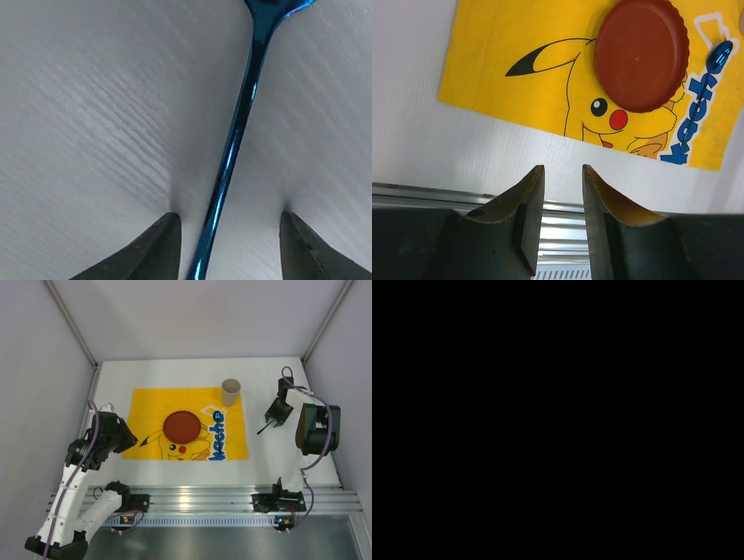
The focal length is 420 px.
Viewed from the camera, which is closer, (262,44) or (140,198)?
(262,44)

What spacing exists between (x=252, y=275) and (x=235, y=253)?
0.048 ft

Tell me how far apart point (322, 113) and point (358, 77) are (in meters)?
0.014

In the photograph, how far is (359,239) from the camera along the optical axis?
146 mm

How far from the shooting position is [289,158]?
0.425ft

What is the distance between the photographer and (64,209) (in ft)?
0.508

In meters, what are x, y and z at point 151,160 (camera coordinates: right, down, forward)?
(-0.011, 0.007, 0.137)

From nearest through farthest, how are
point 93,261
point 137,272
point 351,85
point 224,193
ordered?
1. point 137,272
2. point 351,85
3. point 224,193
4. point 93,261

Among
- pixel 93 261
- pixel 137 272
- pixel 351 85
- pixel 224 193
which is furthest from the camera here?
pixel 93 261

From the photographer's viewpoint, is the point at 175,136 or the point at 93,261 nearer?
the point at 175,136

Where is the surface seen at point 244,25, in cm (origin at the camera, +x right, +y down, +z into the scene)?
(1.5, -2.9, 10.9)

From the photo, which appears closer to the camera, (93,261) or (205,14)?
(205,14)

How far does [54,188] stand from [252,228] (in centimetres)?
7.0

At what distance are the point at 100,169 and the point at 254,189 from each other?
5.1 centimetres

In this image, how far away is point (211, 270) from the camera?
0.165 metres

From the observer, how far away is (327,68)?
112 mm

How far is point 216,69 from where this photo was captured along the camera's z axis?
116 millimetres

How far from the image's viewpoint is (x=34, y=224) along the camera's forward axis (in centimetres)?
16.1

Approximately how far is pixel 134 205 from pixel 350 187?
74 millimetres

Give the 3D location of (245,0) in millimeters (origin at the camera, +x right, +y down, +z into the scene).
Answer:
(15, -34, 103)

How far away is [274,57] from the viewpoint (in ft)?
0.368

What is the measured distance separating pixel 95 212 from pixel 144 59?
6.3 centimetres

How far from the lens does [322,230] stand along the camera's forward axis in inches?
5.73
